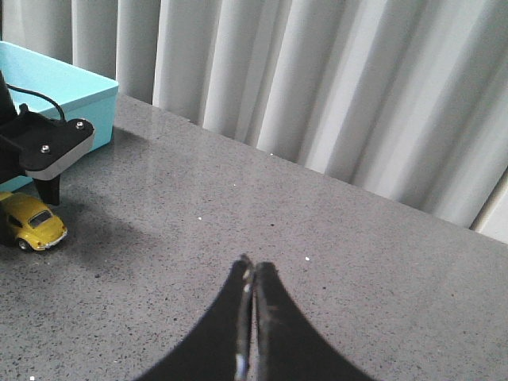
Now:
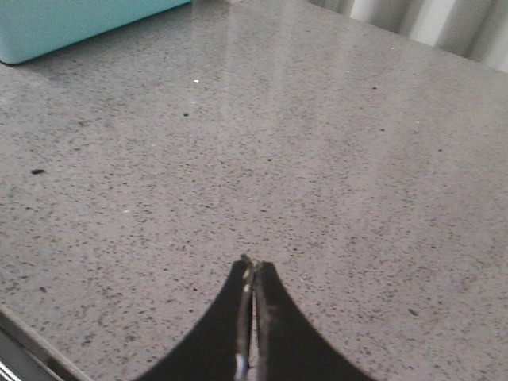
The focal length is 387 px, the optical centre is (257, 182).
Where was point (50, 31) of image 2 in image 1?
out of view
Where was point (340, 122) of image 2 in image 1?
hidden
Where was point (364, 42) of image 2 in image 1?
[266, 175]
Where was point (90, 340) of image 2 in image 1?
out of view
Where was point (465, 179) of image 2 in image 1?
[345, 317]
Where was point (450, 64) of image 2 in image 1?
[336, 193]
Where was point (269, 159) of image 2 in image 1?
[176, 318]
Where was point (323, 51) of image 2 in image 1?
[230, 188]
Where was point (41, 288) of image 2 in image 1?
out of view
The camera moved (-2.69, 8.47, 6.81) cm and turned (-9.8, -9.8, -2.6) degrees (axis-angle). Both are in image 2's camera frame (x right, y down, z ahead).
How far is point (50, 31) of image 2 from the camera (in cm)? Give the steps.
Same point in image 1: out of view, so can't triangulate
Depth ~ 40.8 cm
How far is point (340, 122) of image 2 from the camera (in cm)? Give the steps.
Same point in image 1: hidden, so can't triangulate
Depth ~ 41.0 cm
